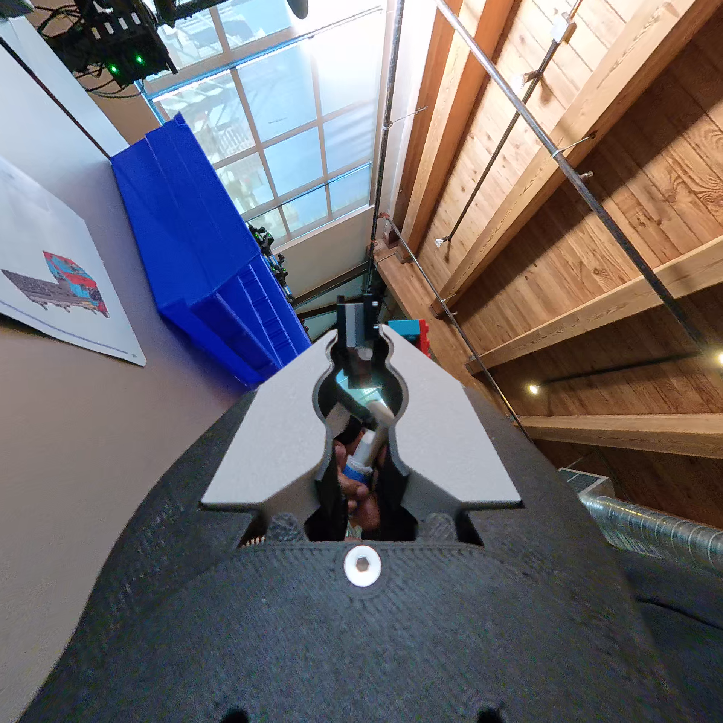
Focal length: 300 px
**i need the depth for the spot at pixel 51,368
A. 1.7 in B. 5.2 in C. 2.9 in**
B

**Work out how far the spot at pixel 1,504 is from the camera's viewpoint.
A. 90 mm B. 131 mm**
A

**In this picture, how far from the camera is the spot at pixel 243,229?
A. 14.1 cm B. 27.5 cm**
B

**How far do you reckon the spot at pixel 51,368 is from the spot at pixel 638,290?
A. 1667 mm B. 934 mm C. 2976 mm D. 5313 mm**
C

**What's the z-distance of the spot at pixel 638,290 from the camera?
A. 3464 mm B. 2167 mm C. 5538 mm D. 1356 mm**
B

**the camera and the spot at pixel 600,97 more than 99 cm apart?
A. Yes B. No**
A

